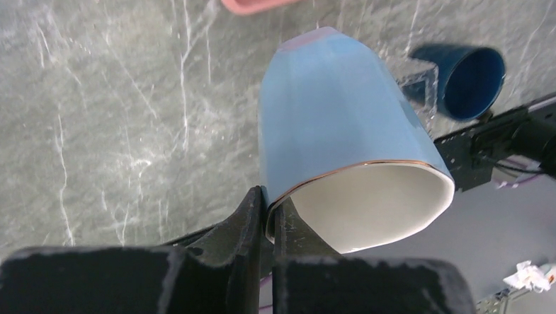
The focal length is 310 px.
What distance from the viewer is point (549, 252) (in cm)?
73.6

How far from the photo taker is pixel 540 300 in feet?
2.73

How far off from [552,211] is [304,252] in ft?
2.80

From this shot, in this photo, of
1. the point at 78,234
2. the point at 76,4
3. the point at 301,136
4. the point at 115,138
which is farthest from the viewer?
the point at 78,234

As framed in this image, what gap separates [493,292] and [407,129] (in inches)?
34.19

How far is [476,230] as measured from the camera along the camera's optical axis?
0.61m

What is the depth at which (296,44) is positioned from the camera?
0.16 m

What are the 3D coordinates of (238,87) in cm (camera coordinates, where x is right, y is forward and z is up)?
(-4.7, 36.7, 8.3)

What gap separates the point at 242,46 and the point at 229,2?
9.6 centimetres

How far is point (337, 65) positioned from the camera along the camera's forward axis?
13.8 cm

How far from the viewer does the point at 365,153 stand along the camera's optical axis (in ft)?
0.35

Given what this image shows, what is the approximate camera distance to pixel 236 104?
0.38 m

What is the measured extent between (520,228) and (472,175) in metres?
0.26

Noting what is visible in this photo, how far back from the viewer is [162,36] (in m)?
0.33

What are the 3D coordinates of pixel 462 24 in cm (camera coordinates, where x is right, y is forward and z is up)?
(25.6, 41.5, 18.4)

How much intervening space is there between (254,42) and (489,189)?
520 millimetres

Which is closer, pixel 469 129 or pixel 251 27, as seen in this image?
pixel 251 27

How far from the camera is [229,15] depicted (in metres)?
0.33

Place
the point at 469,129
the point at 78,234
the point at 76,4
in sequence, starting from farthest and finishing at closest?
1. the point at 469,129
2. the point at 78,234
3. the point at 76,4

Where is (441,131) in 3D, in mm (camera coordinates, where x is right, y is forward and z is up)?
(263, 482, 40)

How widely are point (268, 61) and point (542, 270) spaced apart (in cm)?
86.8

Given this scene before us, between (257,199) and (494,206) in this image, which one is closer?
(257,199)

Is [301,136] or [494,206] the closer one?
[301,136]
